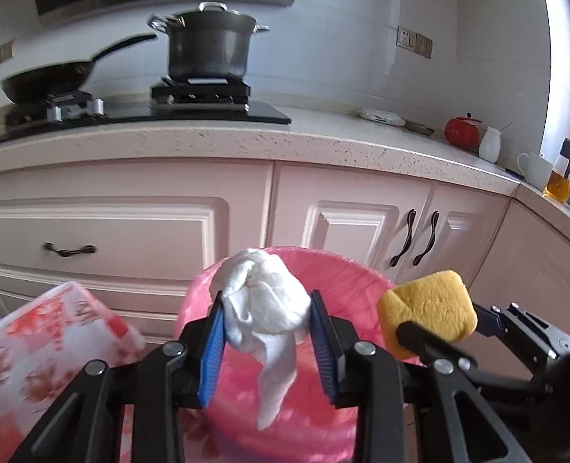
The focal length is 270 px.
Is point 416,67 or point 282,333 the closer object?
point 282,333

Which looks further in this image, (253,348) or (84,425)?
(253,348)

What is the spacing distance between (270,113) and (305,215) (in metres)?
0.181

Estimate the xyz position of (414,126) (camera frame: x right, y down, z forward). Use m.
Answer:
(0.492, -0.390, 0.863)

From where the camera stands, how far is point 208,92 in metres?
0.487

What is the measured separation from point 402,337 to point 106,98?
1.050 metres

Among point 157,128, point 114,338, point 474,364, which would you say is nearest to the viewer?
point 474,364

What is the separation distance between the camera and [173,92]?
18.37 inches

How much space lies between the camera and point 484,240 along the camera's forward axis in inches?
22.00

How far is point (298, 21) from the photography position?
70.2 centimetres

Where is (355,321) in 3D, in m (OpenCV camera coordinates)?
(0.095, 0.119, 0.332)

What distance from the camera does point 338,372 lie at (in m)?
0.071

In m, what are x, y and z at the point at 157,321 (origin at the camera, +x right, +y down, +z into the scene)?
(-0.271, 0.194, 0.502)

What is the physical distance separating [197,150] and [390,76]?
34.92 inches

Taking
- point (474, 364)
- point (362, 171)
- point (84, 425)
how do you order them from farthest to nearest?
point (362, 171) → point (474, 364) → point (84, 425)

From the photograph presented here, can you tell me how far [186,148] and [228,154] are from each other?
55 mm

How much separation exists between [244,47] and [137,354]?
0.610 m

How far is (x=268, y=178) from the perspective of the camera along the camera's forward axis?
0.384 m

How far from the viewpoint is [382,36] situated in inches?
29.72

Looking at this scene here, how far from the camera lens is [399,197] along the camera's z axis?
43.8 cm

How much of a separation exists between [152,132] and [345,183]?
0.953 ft

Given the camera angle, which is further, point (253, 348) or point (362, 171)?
point (362, 171)

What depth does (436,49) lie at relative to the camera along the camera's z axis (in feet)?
2.591
